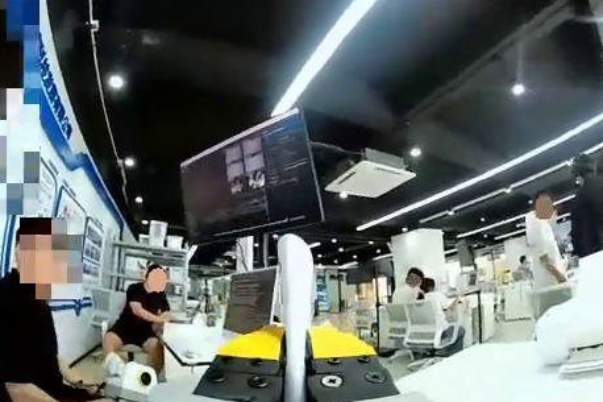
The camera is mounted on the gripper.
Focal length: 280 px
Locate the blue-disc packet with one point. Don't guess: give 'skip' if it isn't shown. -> skip
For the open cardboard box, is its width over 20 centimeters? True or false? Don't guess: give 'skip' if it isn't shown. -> skip
